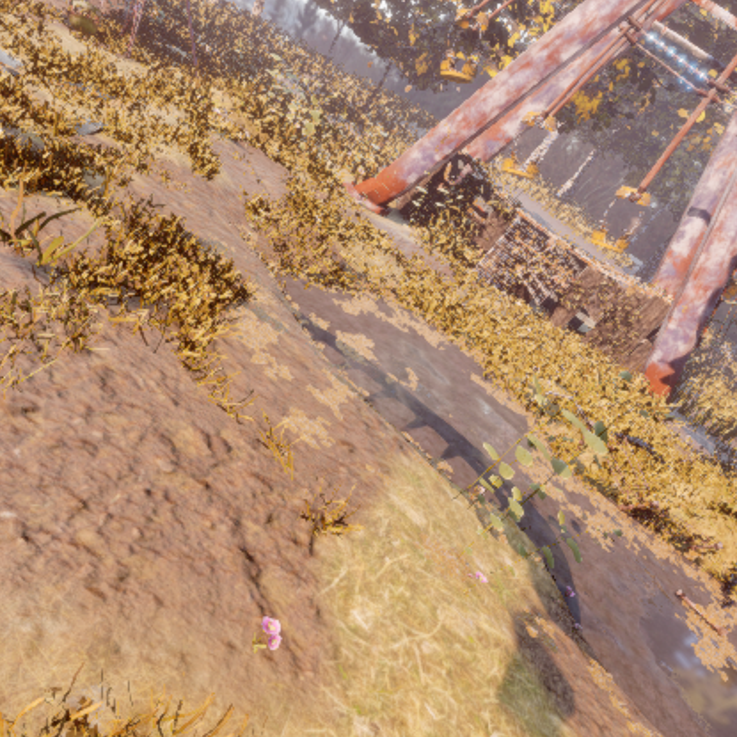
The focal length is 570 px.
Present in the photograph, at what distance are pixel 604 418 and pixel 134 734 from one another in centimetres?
1665

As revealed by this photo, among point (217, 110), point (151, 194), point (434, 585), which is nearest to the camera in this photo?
point (434, 585)

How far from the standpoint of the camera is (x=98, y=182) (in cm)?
1093

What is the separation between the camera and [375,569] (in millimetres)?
6409

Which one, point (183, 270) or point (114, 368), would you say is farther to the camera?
point (183, 270)

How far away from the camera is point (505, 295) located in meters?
25.9

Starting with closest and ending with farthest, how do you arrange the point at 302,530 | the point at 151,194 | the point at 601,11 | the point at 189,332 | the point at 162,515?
the point at 162,515 < the point at 302,530 < the point at 189,332 < the point at 151,194 < the point at 601,11

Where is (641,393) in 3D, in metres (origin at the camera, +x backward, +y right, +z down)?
(-24.09, 10.88, 1.17)

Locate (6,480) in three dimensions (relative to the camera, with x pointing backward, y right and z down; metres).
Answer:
(-4.61, -3.17, 0.98)

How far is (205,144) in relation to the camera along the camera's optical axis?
666 inches

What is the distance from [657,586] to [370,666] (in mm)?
9373

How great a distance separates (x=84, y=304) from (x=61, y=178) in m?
4.50

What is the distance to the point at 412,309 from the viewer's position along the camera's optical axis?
60.1 feet

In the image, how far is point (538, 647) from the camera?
761 centimetres

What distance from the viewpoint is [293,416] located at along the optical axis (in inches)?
318

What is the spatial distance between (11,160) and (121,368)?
16.5 ft

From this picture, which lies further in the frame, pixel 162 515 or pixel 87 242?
pixel 87 242

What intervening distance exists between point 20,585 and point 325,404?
555cm

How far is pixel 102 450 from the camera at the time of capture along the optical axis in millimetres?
5445

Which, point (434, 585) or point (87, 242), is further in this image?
point (87, 242)

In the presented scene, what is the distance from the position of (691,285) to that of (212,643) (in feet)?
81.7

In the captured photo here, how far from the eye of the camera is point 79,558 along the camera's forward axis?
4.39 metres

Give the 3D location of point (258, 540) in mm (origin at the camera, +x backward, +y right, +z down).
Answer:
(-5683, -1163, 1811)
